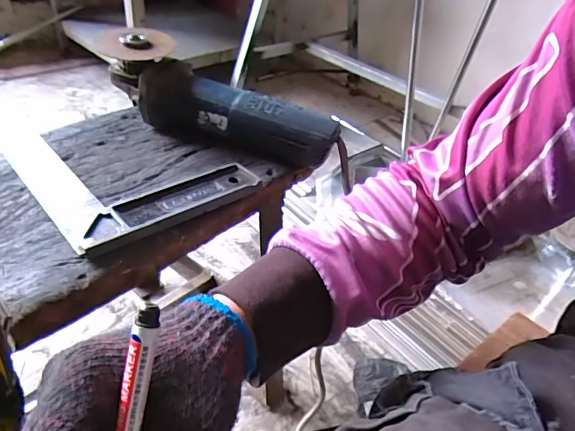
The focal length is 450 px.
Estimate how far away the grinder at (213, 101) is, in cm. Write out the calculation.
Edges: (96, 46), (323, 162)
Actual size ≈ 29.1 cm
Apparent size = sqrt((323 - 96)^2 + (162 - 46)^2) = 255 px
Depth = focal length * actual size / apparent size = 450 * 29.1 / 255 = 51.4 cm
